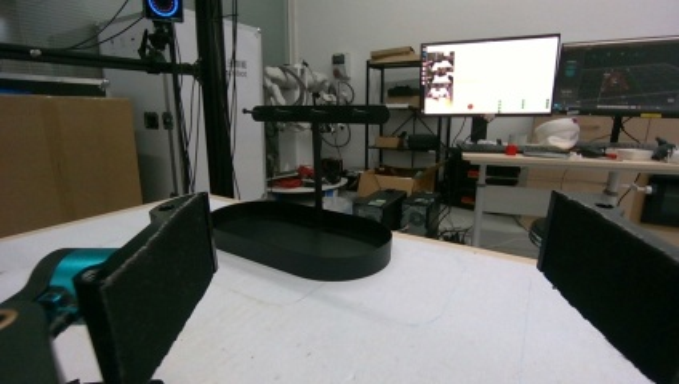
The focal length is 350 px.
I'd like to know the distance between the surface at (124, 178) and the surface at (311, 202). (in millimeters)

1553 mm

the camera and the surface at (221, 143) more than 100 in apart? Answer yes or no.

no

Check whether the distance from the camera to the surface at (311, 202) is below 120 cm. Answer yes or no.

no

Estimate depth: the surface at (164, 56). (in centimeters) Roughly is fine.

132 cm

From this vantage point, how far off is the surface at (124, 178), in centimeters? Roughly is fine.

180 cm

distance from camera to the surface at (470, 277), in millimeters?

401 mm

